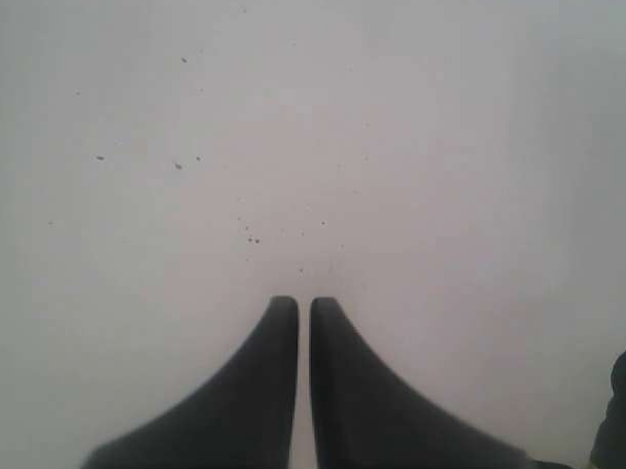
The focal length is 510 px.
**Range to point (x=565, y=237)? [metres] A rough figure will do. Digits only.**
0.68

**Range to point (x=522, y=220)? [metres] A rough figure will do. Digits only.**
0.67

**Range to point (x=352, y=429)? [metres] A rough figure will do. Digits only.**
0.06

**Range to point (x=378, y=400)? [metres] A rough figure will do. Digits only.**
0.07

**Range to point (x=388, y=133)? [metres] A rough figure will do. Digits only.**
0.63

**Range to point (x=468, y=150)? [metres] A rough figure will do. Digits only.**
0.65

